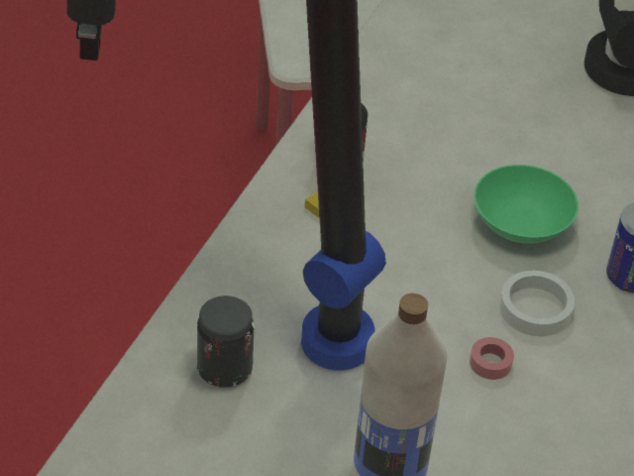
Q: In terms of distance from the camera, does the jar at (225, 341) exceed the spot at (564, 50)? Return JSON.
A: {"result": false}
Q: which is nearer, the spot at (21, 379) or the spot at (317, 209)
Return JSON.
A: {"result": "spot at (317, 209)"}
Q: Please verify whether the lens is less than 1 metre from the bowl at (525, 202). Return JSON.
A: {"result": false}
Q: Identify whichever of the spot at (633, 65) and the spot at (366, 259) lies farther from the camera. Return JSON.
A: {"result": "spot at (633, 65)"}
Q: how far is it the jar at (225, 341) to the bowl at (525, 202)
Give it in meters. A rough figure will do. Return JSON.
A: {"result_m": 0.5}
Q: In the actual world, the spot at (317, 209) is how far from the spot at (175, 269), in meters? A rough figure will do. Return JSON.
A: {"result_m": 1.1}
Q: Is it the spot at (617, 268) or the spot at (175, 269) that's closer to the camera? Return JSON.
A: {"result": "spot at (617, 268)"}
